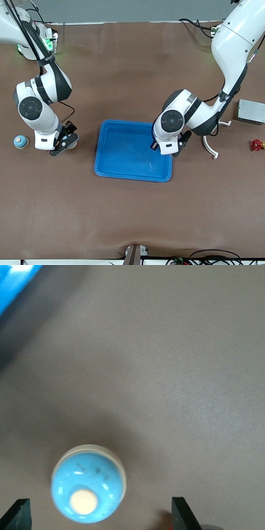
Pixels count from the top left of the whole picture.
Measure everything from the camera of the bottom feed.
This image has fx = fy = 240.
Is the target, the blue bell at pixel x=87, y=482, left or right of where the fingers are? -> left
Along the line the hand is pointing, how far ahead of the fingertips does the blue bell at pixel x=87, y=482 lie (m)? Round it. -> 0.02
